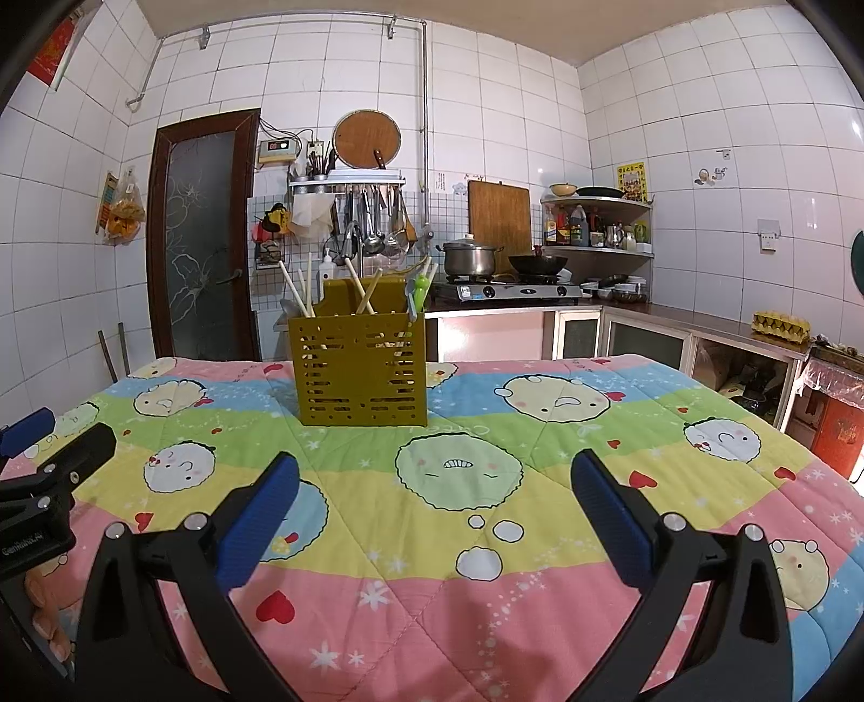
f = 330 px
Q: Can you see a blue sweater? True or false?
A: false
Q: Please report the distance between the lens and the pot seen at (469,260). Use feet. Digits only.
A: 5
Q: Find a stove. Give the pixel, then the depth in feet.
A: (507,292), 5 ft
